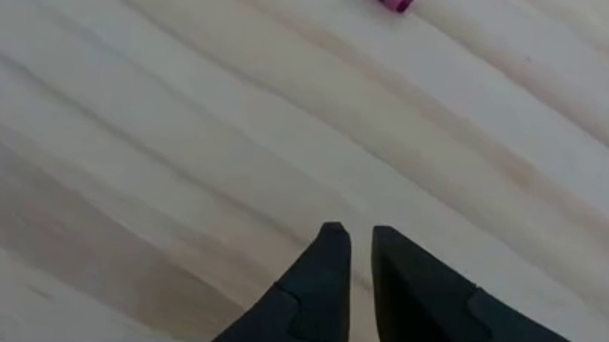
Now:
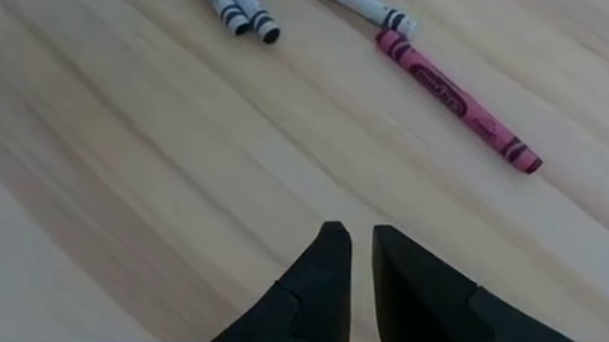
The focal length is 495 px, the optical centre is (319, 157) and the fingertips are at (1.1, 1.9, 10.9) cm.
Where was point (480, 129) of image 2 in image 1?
out of view
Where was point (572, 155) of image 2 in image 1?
out of view
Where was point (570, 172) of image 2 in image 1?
[444, 4]
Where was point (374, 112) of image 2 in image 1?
out of view
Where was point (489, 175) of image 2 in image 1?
[360, 20]
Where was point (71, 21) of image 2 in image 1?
out of view
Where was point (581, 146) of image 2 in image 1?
out of view
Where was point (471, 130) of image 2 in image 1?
out of view
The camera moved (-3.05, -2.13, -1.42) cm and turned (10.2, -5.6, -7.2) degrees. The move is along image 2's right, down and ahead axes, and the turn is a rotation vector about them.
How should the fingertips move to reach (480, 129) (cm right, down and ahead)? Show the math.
In image 1: out of view, so can't triangulate
Depth by eye ≈ 19.2 cm
Right of the camera = (x - centre x) · depth / focal length = (480 - 319) · 19.2 / 495 = 6.2 cm
Down from the camera = (y - centre y) · depth / focal length = (129 - 157) · 19.2 / 495 = -1.1 cm
From the fingertips = (right, down, depth) - fingertips = (6.2, -1.1, 19.2) - (1.1, 1.9, 10.9) = (5.1, -3.0, 8.3) cm
Between the fingers? no
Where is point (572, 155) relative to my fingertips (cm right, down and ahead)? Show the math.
In image 1: out of view, so can't triangulate
Depth by eye ≈ 19.1 cm
Right of the camera = (x - centre x) · depth / focal length = (572 - 319) · 19.1 / 495 = 9.8 cm
Down from the camera = (y - centre y) · depth / focal length = (155 - 157) · 19.1 / 495 = -0.1 cm
From the fingertips = (right, down, depth) - fingertips = (9.8, -0.1, 19.1) - (1.1, 1.9, 10.9) = (8.7, -2.0, 8.2) cm
Between the fingers? no
